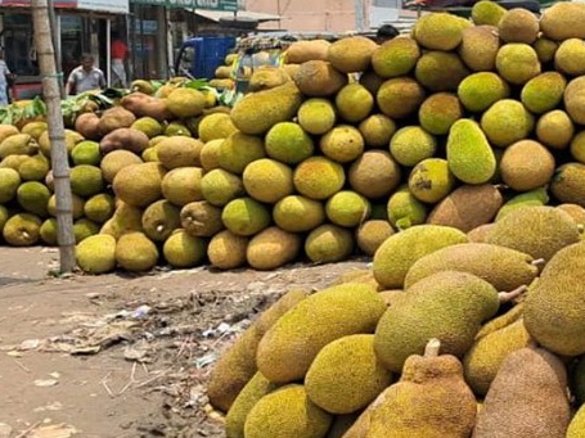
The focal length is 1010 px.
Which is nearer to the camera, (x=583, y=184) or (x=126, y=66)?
(x=583, y=184)

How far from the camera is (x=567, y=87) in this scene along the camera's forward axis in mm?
6159

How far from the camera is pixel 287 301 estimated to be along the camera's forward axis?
4192 mm

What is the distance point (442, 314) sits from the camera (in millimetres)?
3368

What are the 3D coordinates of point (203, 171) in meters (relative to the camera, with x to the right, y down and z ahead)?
(-0.62, -0.34, 7.30)

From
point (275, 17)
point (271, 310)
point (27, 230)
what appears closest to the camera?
point (271, 310)

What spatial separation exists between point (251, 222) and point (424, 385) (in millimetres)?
3854

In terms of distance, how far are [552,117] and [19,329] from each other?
3.40 m

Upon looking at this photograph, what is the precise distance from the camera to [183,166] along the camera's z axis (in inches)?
293

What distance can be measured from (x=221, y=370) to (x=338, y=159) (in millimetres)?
2689

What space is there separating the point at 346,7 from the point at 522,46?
30085 mm

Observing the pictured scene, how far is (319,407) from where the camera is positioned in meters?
3.63

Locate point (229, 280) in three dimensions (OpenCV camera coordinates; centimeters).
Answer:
(-41, 41, 686)

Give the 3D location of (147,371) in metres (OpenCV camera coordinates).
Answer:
(-0.71, 0.76, 5.20)

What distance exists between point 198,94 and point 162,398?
174 inches

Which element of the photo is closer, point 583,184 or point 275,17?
point 583,184

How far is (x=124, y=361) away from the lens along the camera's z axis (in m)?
5.40

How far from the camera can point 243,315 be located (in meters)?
5.79

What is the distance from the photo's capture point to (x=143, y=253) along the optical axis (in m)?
7.37

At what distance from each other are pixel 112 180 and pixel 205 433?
13.9ft

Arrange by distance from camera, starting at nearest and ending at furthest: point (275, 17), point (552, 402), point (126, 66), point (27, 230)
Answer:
1. point (552, 402)
2. point (27, 230)
3. point (126, 66)
4. point (275, 17)

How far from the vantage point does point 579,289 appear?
9.96 ft

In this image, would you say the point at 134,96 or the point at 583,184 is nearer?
the point at 583,184
